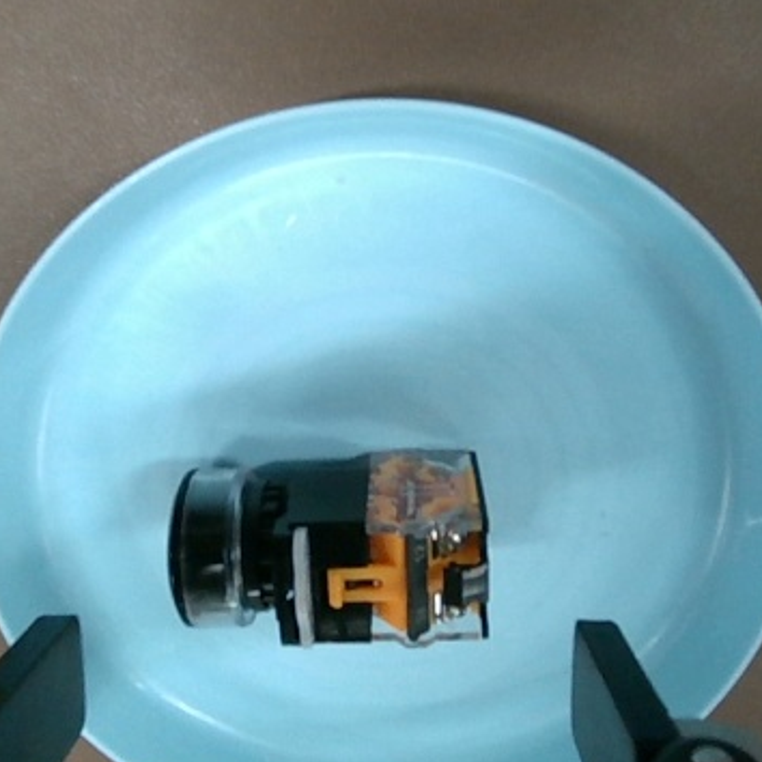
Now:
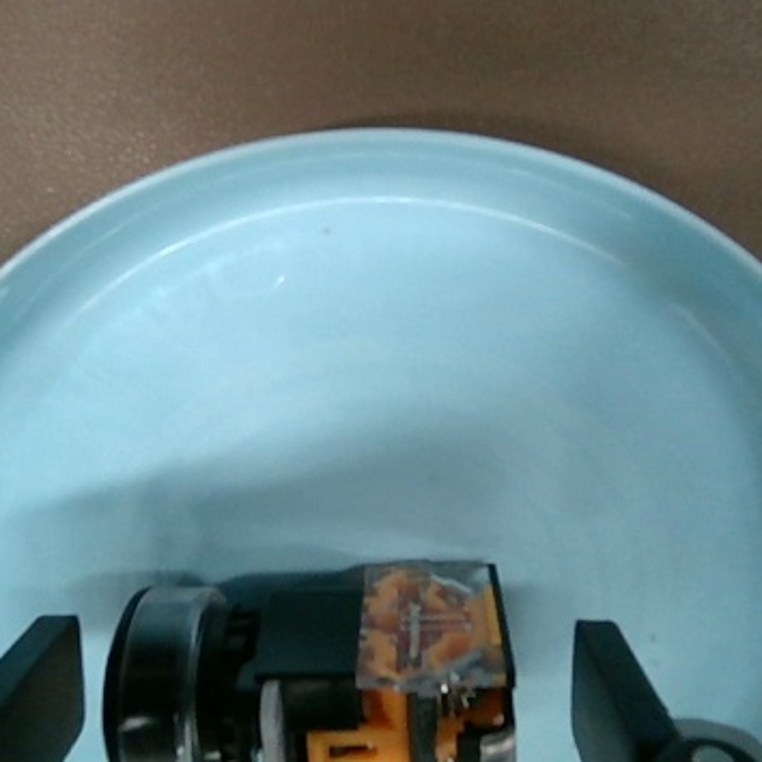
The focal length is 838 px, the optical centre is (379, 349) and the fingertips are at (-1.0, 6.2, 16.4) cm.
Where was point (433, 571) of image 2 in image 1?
[425, 456]
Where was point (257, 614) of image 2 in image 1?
[284, 487]
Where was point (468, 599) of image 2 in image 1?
[453, 475]
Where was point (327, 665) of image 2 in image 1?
[343, 516]
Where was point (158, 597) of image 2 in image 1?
[205, 475]
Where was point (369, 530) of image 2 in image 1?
[374, 423]
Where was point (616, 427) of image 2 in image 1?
[575, 341]
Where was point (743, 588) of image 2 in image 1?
[674, 473]
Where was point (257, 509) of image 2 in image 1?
[284, 404]
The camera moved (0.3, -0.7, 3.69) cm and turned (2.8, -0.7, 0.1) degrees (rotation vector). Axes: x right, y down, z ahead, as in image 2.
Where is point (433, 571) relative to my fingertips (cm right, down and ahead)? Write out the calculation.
In image 1: (425, 456)
Lens distortion: small
With the camera's turn undone = (425, 456) rotated by (-2.8, 0.7, -0.1) degrees = (436, 498)
Parallax in y = 498 − 571 = -73 px
Pixels from centre = 498 − 349 = 149 px
Depth = (focal length × move down − pixels from centre × move ahead) / parallax = (838 × (-0.7) − 149 × 3.69) / (-73) = (-586.6 − 549.81) / (-73) = -1136.41 / (-73) = 15.6 cm
Right of the camera = (x − centre x) × depth / focal length = (433 − 379) × 15.6 / 838 = 1.0 cm
Down from the camera = (y − centre y) × depth / focal length = (571 − 349) × 15.6 / 838 = 4.1 cm
Offset = (right, down, depth) − fingertips = (1.0, 4.1, 15.6) − (-1.0, 6.2, 16.4) = (2.0, -2.1, -0.8) cm
Is that point where the fingertips would close? no
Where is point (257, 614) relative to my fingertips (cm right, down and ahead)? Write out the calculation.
In image 1: (284, 487)
Lens distortion: small
With the camera's turn undone = (284, 487) rotated by (-2.8, 0.7, -0.1) degrees = (294, 529)
Parallax in y = 529 − 614 = -85 px
Pixels from centre = 529 − 349 = 180 px
Depth = (focal length × move down − pixels from centre × move ahead) / parallax = (838 × (-0.7) − 180 × 3.69) / (-85) = (-586.6 − 664.2) / (-85) = -1250.8 / (-85) = 14.7 cm
Right of the camera = (x − centre x) × depth / focal length = (257 − 379) × 14.7 / 838 = -2.1 cm
Down from the camera = (y − centre y) × depth / focal length = (614 − 349) × 14.7 / 838 = 4.6 cm
Offset = (right, down, depth) − fingertips = (-2.1, 4.6, 14.7) − (-1.0, 6.2, 16.4) = (-1.1, -1.6, -1.7) cm
Is that point where the fingertips would close? maybe
